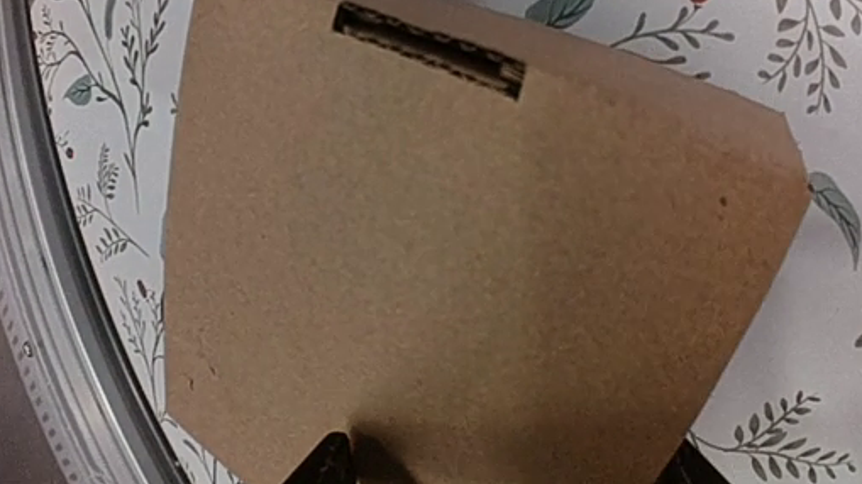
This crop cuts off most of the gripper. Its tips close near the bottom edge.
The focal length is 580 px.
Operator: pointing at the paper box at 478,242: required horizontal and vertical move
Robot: left by 0.3 cm, up by 4.4 cm
